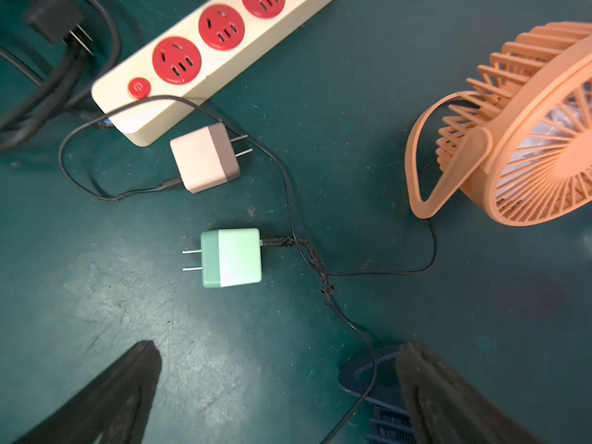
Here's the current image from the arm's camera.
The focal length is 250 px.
(1) Which way, left or right, should the view swing so the shot moves off the orange desk fan and onto the green plug near (231, 257)?
A) right
B) left
Solution: B) left
(2) Would a rule saying the gripper must be to the right of the cream power strip, in the camera's view, be satisfied?
A) yes
B) no
Solution: A) yes
(3) In a mirrored, selfie-style preview of this shot, which way from the orange desk fan is the cream power strip: right or left?
A) right
B) left
Solution: A) right
(4) Trimming the picture strip by strip from its bottom, does the pink plug near (204, 159) survive longer than the cream power strip?
A) no
B) yes
Solution: A) no
